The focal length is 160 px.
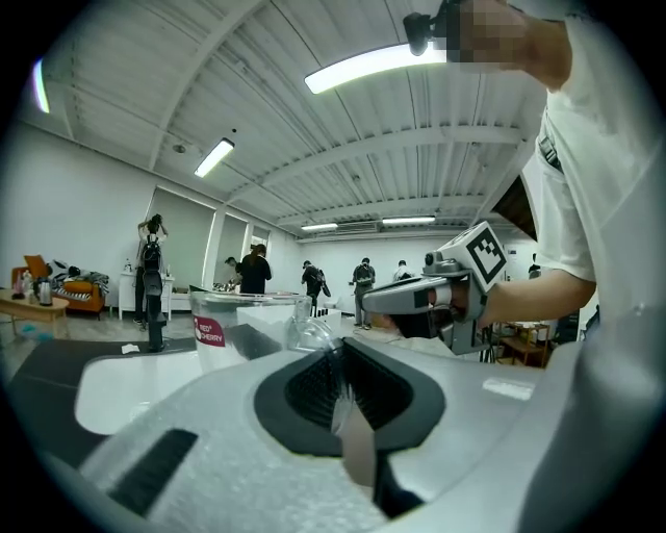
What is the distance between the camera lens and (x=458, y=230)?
3.56 m

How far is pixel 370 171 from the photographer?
95.46 inches

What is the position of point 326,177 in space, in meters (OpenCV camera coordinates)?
(-0.216, -1.603, 2.710)

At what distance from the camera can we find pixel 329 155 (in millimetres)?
2004

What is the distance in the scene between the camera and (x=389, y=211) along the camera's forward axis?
12.560ft

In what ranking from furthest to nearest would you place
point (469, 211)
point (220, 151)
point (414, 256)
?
1. point (414, 256)
2. point (469, 211)
3. point (220, 151)

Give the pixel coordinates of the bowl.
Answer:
(240, 324)

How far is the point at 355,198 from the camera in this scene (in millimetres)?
3365

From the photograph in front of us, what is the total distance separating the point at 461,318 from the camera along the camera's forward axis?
0.477ft

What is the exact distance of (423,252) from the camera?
4085mm

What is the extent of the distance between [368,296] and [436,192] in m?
3.48

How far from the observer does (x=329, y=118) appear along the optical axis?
58.26 inches

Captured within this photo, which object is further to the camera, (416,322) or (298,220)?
(298,220)

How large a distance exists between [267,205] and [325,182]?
1.94 m

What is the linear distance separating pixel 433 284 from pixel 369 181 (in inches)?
119.56

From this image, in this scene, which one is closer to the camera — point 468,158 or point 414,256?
point 468,158

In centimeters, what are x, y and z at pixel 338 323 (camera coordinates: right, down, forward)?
(1.5, 99.4, 251.1)

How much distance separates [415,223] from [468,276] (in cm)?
455.3
